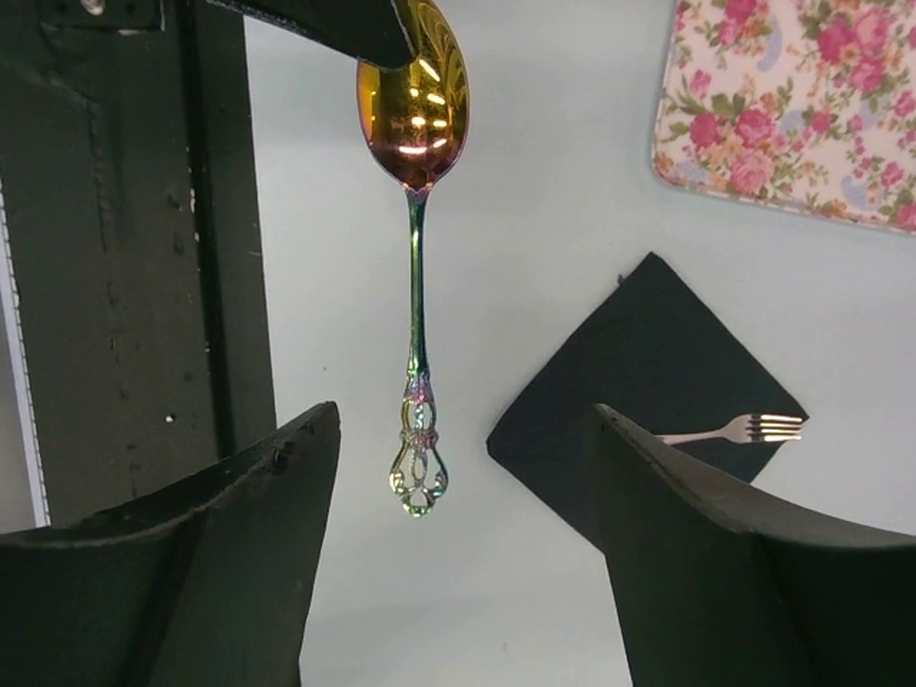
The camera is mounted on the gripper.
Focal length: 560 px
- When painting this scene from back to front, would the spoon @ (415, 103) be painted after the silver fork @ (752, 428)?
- yes
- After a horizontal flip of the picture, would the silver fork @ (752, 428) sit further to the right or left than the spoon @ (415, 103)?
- left
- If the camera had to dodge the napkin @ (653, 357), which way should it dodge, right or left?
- left
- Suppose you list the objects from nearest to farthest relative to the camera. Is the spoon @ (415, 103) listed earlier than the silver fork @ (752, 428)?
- yes
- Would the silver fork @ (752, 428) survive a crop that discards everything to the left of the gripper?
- yes
